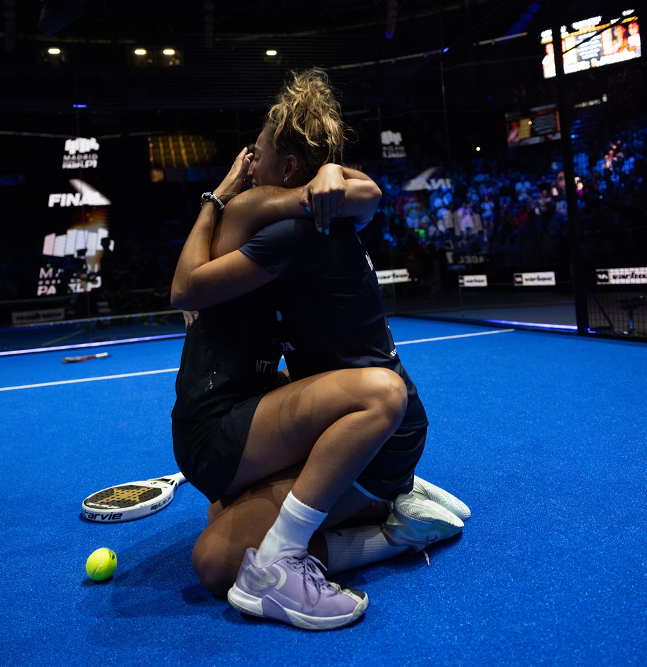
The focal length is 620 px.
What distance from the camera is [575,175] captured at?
5434 millimetres

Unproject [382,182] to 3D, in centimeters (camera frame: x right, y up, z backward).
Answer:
(87, 223, -920)

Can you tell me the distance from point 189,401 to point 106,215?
308 inches

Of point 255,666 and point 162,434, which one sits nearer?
point 255,666

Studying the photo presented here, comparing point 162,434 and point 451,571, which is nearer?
point 451,571

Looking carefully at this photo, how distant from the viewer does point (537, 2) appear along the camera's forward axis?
5.71 meters

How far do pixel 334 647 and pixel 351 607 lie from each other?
110 mm

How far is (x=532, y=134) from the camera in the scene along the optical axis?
265 inches

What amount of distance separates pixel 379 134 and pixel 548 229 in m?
3.35

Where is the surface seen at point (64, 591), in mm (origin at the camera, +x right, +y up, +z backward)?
(-713, -710, -1714)

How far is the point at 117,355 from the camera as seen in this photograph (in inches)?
281

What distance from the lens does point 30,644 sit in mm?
1452

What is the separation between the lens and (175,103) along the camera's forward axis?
29.0 feet

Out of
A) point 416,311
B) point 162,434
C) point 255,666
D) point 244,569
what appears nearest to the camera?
point 255,666

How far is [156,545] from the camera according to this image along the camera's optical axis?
78.8 inches

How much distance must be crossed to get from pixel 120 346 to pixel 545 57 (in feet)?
20.0

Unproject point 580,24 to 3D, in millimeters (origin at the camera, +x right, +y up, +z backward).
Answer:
(2115, 2547, -5133)

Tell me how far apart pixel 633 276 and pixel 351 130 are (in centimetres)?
377

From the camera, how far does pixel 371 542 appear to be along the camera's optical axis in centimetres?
173

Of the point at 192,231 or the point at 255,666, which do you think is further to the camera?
the point at 192,231

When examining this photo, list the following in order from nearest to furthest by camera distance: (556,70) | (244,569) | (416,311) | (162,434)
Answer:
(244,569) → (162,434) → (556,70) → (416,311)

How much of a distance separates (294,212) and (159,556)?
3.70 ft

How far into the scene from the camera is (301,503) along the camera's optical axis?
1497 mm
